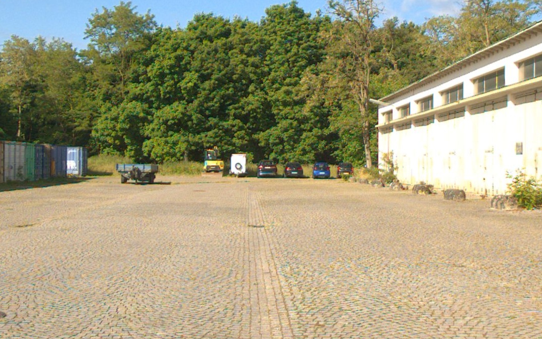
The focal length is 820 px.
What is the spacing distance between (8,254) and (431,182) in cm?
3279

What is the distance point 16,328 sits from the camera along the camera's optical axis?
7768 mm

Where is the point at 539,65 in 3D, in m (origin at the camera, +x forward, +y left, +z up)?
(27.81, -9.15, 3.39)

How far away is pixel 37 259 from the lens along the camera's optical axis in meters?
13.2

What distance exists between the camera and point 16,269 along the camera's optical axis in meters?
12.1

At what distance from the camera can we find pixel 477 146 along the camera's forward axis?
35.3m

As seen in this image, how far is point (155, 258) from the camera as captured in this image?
44.0 feet

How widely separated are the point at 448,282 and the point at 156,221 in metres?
12.9

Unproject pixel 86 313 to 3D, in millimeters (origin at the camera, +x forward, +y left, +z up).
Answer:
(8456, 1912, -1425)

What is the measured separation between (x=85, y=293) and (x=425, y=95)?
37.3 metres

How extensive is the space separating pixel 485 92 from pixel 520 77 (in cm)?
255

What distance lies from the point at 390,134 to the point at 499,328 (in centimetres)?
4934

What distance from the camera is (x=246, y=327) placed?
799 centimetres

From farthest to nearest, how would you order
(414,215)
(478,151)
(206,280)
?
(478,151) → (414,215) → (206,280)

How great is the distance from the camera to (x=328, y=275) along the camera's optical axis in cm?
1123

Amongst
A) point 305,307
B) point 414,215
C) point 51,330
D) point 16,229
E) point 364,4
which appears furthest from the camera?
point 364,4

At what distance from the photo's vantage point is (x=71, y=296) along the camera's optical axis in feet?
30.9

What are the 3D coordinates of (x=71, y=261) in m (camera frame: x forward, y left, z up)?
(12.91, 3.16, -1.40)

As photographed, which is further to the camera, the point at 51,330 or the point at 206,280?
the point at 206,280

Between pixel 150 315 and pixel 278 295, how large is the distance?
6.15 feet

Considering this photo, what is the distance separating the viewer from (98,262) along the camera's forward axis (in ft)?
41.8

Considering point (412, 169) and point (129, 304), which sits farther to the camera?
point (412, 169)

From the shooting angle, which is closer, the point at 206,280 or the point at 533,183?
the point at 206,280
